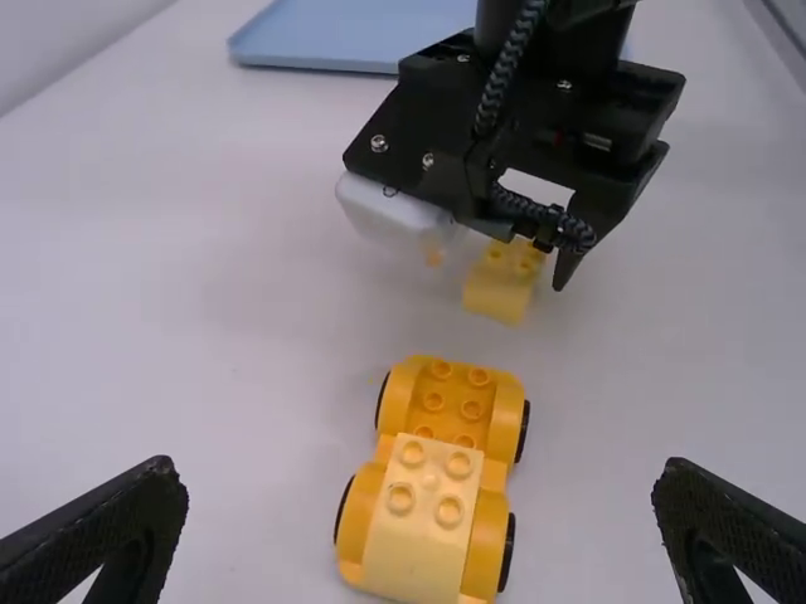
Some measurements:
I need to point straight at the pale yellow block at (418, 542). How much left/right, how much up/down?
right 0.1 cm, down 6.1 cm
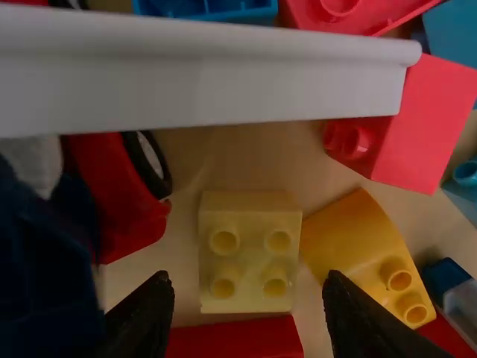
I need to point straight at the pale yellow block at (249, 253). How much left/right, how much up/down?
right 0.1 cm, up 1.2 cm
